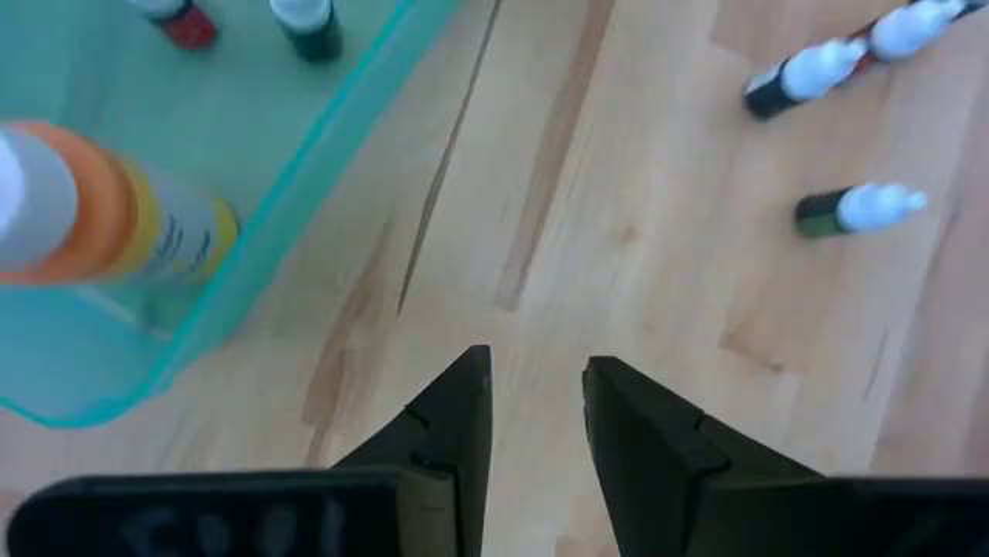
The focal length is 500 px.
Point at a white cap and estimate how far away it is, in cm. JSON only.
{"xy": [39, 198], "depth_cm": 9.1}
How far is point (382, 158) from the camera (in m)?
0.19
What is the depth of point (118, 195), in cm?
10.9
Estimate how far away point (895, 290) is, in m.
0.23
